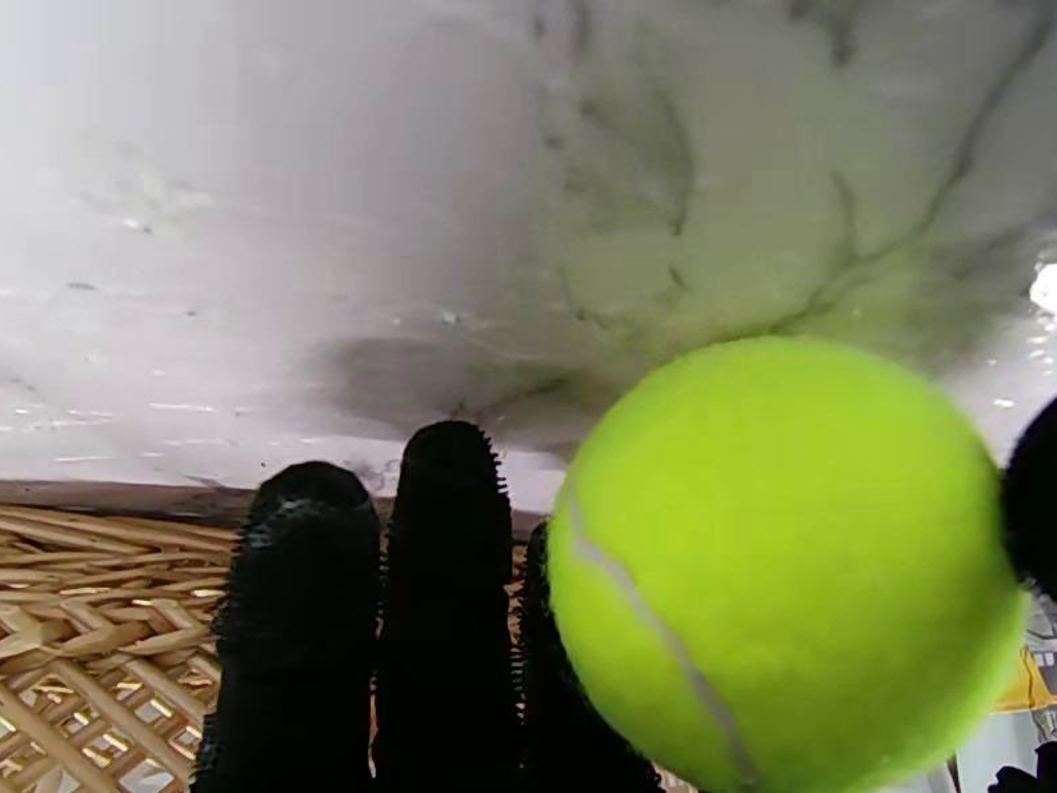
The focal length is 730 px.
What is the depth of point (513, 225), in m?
0.077
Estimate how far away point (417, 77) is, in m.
0.058
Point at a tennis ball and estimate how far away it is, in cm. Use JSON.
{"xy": [792, 601], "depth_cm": 7.3}
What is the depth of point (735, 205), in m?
0.076
